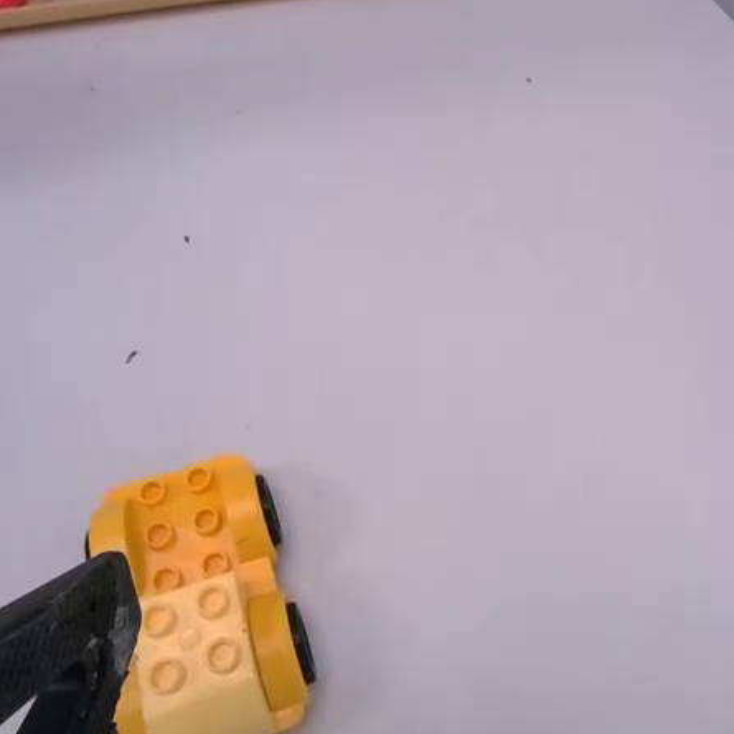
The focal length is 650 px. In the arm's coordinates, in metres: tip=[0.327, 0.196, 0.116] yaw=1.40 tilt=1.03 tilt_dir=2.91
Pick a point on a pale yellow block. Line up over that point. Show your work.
Pale yellow block: at (195, 663)
Going straight down, the gripper lands at: (407, 690)
Offset right in the image ≈ -0.063 m
Offset up in the image ≈ 0.002 m
Image right, in the arm's axes = (cos(yaw), sin(yaw)) = (cos(1.40), sin(1.40)) = (0.170, 0.985)
Image up, in the arm's axes = (-sin(yaw), cos(yaw)) = (-0.985, 0.170)
Move = offset right · image right + offset up · image up = -0.063 · (0.170, 0.985) + 0.002 · (-0.985, 0.170) = (-0.013, -0.062) m
Goal = tip + move = (0.327, 0.196) + (-0.013, -0.062) = (0.314, 0.134) m
Length of the move = √((-0.013)² + (-0.062)²) = 0.063 m
Already lined up (within 0.02 m)? 0.063 ≥ 0.02, so no
